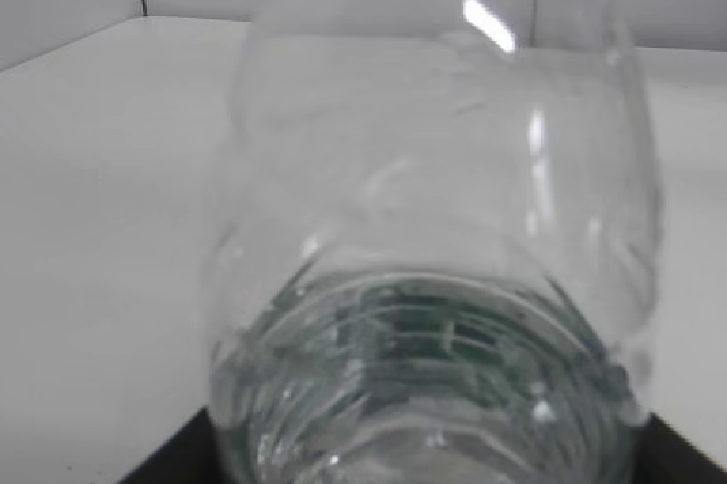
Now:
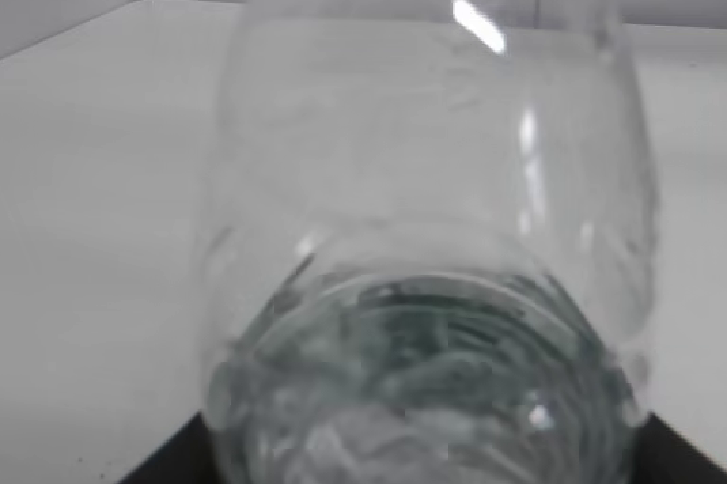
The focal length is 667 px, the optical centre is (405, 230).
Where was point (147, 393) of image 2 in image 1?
[139, 402]
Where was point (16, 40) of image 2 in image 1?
[14, 54]
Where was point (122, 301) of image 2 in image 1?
[115, 310]
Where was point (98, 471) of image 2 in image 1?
[88, 480]
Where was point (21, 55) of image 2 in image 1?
[17, 69]
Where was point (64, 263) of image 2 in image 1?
[57, 272]
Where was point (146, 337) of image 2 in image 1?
[138, 346]
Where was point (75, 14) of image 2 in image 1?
[73, 30]
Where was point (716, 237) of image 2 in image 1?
[712, 252]
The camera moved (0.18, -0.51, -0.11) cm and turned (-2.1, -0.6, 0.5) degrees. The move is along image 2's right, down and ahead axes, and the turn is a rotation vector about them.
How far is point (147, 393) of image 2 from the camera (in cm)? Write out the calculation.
Match in image 1: (139, 402)
Lens distortion: small
Without the rotation = (139, 402) rotated by (2.1, 0.6, -0.5) degrees = (151, 378)
Parallax in y = 378 - 393 = -15 px
Pixels from centre = 378 - 230 = 148 px
Depth = (focal length × move down - pixels from centre × move ahead) / parallax = (667 × (-0.51) - 148 × (-0.11)) / (-15) = (-340.17 - (-16.28)) / (-15) = -323.89 / (-15) = 21.6 cm
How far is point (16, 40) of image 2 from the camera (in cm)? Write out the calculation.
Match in image 1: (14, 54)
Lens distortion: small
Without the rotation = (14, 54) rotated by (2.1, 0.6, -0.5) degrees = (18, 32)
Parallax in y = 32 - 40 = -8 px, too small to triangulate
Estimated depth ≈ 50.5 cm
